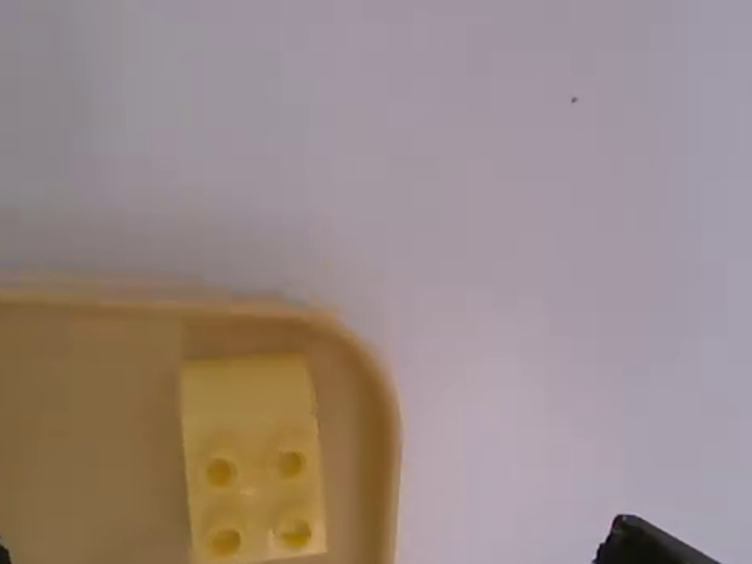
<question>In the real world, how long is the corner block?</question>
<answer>close to 49 mm</answer>
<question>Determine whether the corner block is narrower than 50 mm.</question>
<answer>Yep.</answer>
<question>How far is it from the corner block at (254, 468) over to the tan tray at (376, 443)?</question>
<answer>Best guess: 37 mm.</answer>
